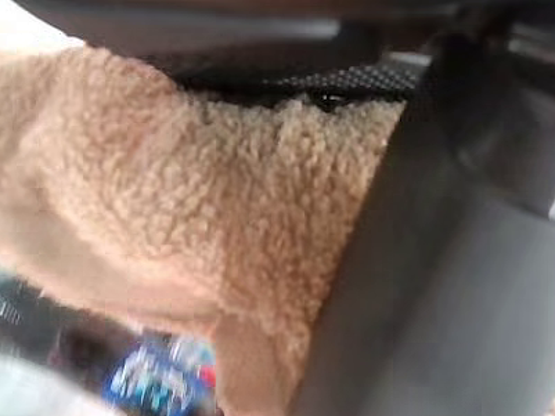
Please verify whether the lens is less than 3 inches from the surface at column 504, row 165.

yes

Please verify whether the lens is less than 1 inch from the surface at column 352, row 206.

no

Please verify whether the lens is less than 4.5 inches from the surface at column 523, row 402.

yes

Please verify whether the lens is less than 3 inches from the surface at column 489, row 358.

yes

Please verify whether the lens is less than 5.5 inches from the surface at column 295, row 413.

yes

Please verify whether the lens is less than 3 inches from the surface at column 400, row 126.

yes

